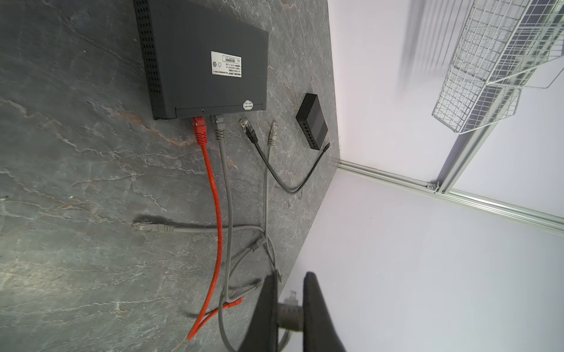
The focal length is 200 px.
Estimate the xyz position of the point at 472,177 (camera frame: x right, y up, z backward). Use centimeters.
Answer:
(61.9, -1.4, -65.7)

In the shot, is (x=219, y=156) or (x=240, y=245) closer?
(x=219, y=156)

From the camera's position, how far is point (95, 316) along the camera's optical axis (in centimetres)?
20.9

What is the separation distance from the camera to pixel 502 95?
0.427 meters

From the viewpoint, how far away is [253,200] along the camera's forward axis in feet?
1.297

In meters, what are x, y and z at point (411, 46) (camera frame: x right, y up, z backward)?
(0.296, 0.280, -0.468)

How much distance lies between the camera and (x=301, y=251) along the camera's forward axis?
0.779 m

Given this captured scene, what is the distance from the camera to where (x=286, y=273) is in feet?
2.168

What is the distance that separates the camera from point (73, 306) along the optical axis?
190 millimetres

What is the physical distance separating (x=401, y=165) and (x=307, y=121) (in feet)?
1.735

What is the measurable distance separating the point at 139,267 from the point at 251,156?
0.212 metres

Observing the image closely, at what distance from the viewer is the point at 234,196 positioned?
13.58 inches

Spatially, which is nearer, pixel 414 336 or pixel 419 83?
pixel 419 83

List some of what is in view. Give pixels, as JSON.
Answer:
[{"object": "grey cable", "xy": [227, 188]}]

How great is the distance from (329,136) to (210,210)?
1.602ft

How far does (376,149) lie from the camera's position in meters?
0.782

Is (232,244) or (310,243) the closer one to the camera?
(232,244)

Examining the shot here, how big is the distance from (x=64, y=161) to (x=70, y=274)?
100mm
